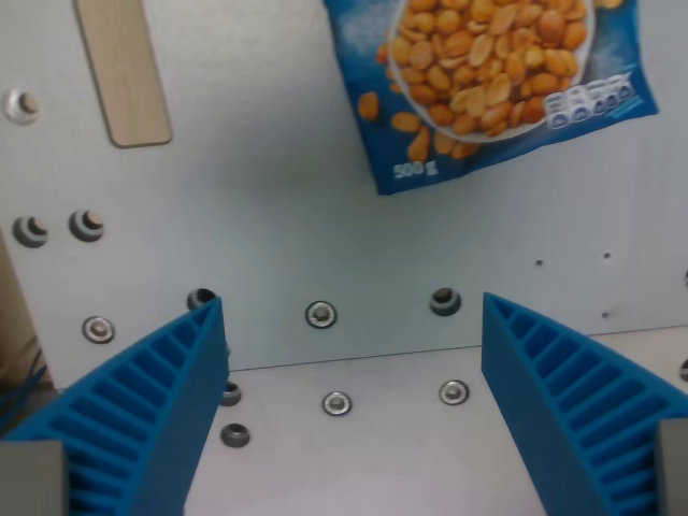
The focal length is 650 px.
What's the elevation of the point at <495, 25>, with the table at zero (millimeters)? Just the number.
30
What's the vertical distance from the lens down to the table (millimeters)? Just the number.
326
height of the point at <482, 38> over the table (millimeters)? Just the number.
30
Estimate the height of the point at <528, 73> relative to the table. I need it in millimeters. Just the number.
25
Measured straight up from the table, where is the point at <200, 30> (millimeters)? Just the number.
0
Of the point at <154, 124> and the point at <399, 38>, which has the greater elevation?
point at <399, 38>
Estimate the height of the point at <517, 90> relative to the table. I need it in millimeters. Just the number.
25
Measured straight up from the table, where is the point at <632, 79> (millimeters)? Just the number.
19
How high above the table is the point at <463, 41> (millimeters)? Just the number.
30
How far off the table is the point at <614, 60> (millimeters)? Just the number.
23
